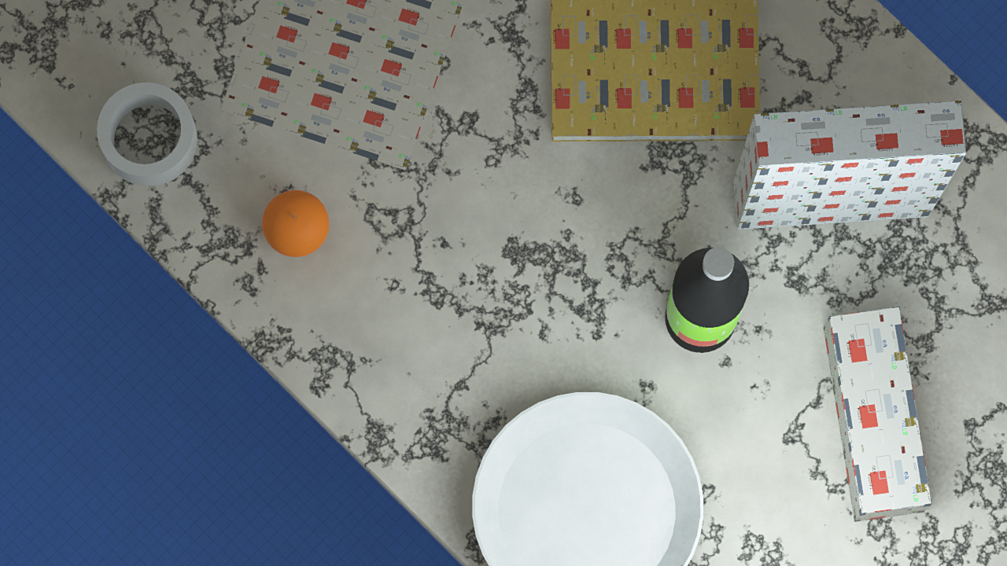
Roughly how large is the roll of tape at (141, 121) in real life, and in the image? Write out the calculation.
True size ≈ 11.0 cm
Edge pixels: (126, 86), (167, 181)
Size in pixels = √((167 − 126)² + (181 − 86)²) = 103 px
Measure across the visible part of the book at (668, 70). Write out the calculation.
True size ≈ 22.1 cm
Edge pixels: (551, 70), (758, 70)
Size in pixels = 758 − 551 = 207 px
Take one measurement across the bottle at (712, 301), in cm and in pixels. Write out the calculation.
True size ≈ 7.3 cm
Edge pixels: (672, 286), (740, 312)
Size in pixels = √((740 − 672)² + (312 − 286)²) = 73 px
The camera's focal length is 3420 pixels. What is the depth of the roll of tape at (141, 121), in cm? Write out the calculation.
Distance = focal length × true size / size in pixels = 3420 × 11.0 / 103 = 365.2 cm
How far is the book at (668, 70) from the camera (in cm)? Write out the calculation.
Distance = focal length × true size / size in pixels = 3420 × 22.1 / 207 = 365.1 cm
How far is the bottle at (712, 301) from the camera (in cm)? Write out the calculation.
Distance = focal length × true size / size in pixels = 3420 × 7.3 / 73 = 342.0 cm
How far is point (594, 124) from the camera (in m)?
3.642
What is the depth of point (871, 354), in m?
3.549
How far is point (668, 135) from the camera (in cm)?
364.0
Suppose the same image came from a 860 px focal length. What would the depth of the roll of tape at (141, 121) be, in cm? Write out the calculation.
Distance = focal length × true size / size in pixels = 860 × 11.0 / 103 = 91.8 cm
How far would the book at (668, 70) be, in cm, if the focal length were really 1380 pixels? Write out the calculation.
Distance = focal length × true size / size in pixels = 1380 × 22.1 / 207 = 147.3 cm
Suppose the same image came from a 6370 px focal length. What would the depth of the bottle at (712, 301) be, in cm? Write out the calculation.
Distance = focal length × true size / size in pixels = 6370 × 7.3 / 73 = 637.0 cm
